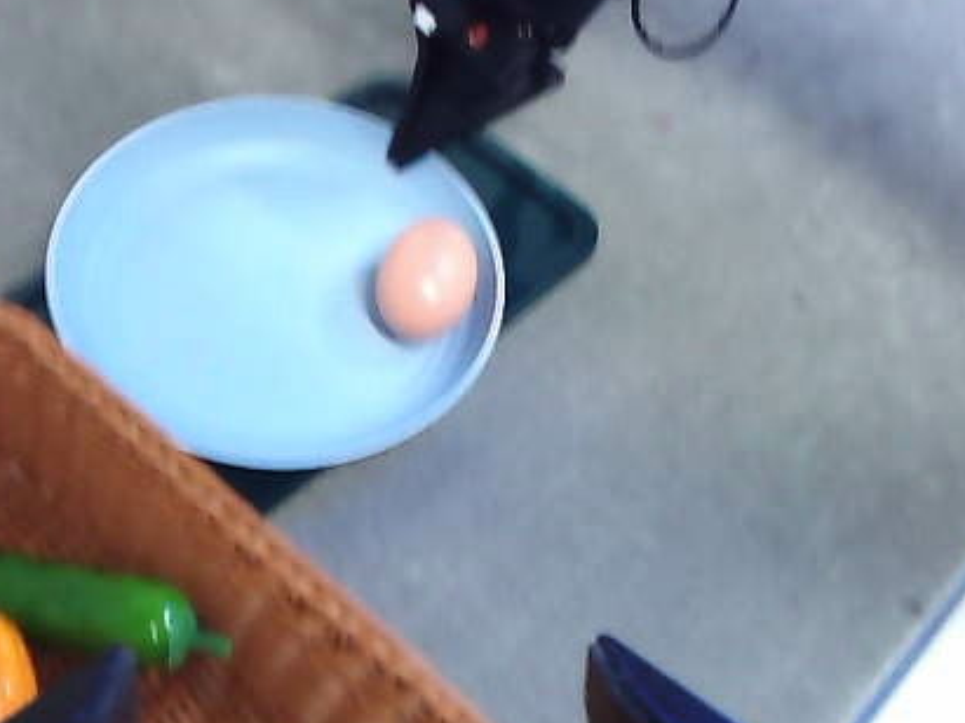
**3 centimetres wide hole, the small pinkish-brown egg @ (428, 273) pass or not
1) No
2) Yes**
1

**Identify whichever of the small pinkish-brown egg @ (428, 273) and the long green chili pepper @ (78, 606) lies farther from the camera.
1) the small pinkish-brown egg
2) the long green chili pepper**
1

**Depth of the large light-blue plate @ (224, 235) from the viewer?
1) 106 centimetres
2) 52 centimetres**
2

